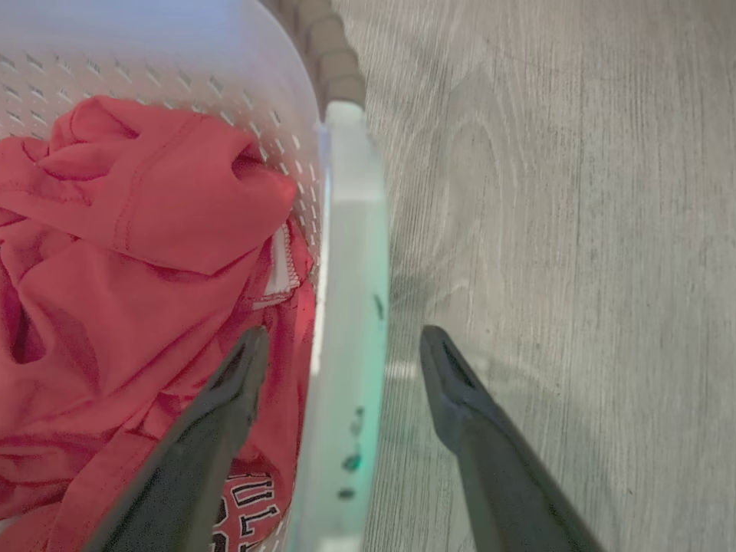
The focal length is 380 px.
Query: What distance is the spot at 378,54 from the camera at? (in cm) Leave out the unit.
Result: 26.0
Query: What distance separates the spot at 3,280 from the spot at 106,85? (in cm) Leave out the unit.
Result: 10.0
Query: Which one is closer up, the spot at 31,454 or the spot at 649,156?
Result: spot at 31,454
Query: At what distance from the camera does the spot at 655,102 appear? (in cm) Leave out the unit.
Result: 26.3
